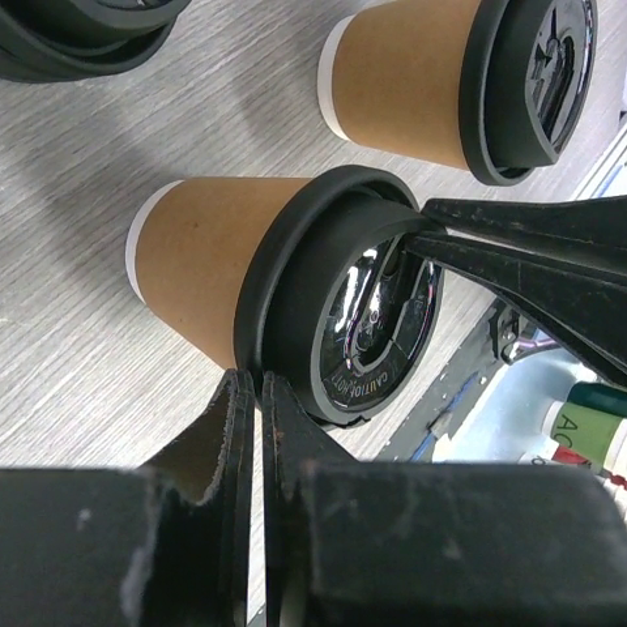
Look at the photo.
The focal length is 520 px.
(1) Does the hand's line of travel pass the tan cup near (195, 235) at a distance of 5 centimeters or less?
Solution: yes
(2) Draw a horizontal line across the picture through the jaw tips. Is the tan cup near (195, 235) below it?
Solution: No.
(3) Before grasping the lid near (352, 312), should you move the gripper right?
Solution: yes
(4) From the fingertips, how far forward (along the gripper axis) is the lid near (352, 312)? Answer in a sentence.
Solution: In the gripper's forward direction, the gap from the tips to the lid near (352, 312) measures 1.5 centimeters.
